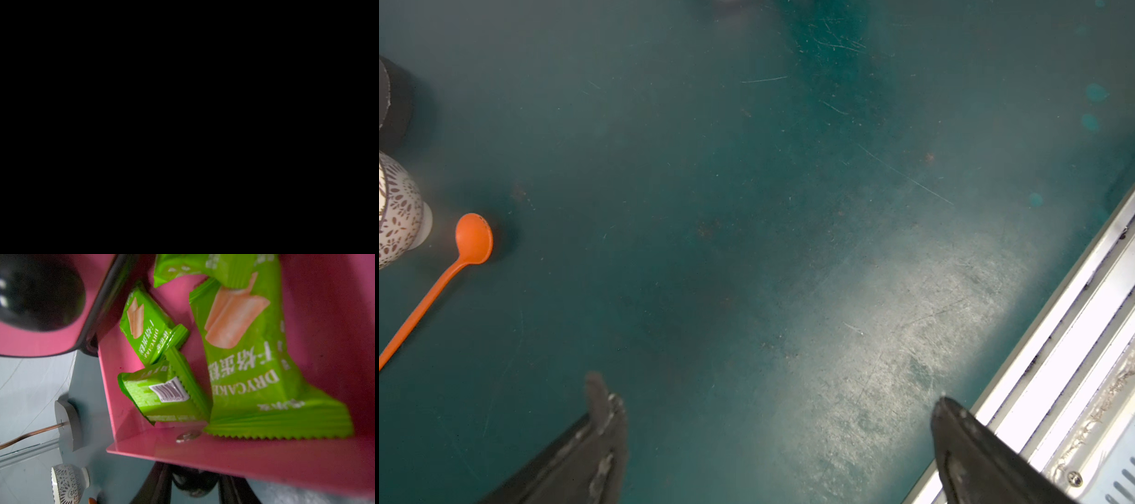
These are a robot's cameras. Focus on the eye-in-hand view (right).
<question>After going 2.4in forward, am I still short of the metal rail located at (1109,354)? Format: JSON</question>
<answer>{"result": true}</answer>
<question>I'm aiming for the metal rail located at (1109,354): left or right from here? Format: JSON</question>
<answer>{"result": "right"}</answer>
